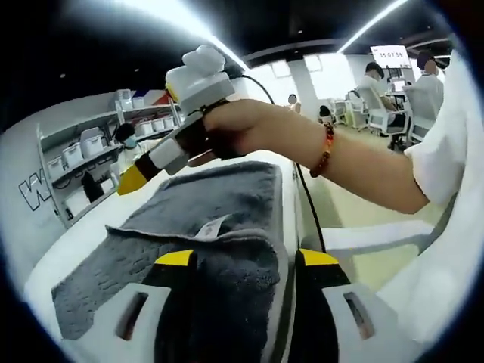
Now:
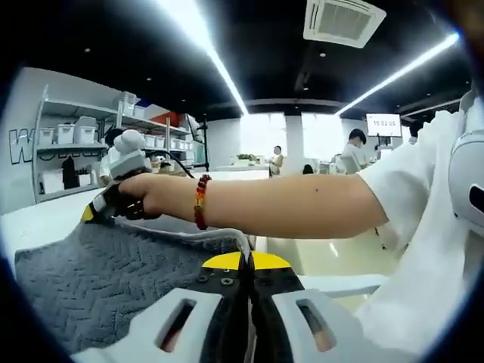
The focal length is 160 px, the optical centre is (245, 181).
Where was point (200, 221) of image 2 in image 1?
moved
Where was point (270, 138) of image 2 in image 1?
[278, 86]
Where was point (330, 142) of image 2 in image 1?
[340, 79]
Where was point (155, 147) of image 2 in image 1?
[166, 128]
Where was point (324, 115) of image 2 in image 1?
[326, 54]
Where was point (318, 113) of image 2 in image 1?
[319, 53]
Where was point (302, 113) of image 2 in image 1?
[304, 56]
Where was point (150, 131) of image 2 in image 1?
[156, 115]
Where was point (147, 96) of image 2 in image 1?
[140, 86]
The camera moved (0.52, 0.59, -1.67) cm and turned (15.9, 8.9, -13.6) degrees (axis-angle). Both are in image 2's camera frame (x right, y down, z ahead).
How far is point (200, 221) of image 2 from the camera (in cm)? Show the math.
Same point in image 1: it moved, so can't triangulate
Estimated depth ≈ 18.5 cm
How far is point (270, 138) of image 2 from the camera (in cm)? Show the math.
Same point in image 1: (278, 86)
Lens distortion: too large to triangulate
Estimated depth ≈ 571.5 cm
